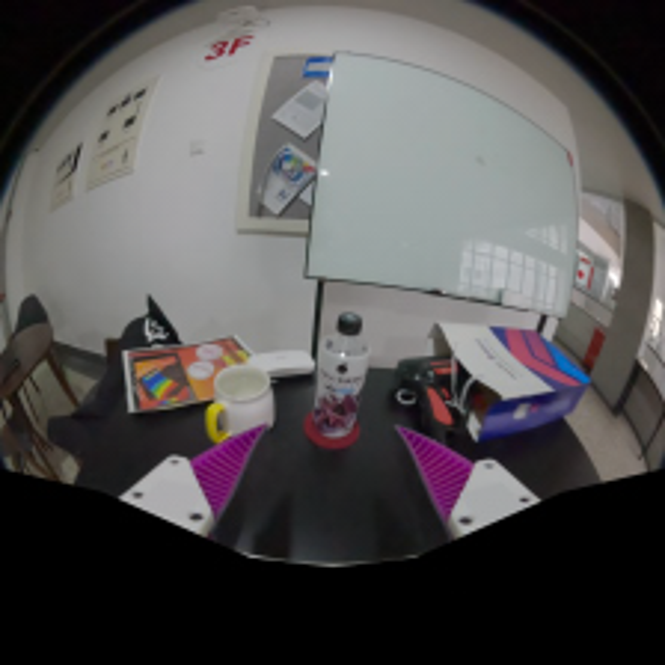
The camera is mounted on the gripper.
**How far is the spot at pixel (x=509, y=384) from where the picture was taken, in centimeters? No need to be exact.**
about 39 cm

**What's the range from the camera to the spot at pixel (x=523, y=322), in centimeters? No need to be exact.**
about 136 cm

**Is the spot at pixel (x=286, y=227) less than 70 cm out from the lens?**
nope

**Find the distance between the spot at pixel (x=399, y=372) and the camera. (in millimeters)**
about 497 mm

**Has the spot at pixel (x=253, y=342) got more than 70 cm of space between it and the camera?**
yep

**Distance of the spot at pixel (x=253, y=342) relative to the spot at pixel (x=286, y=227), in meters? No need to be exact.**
about 0.64 m

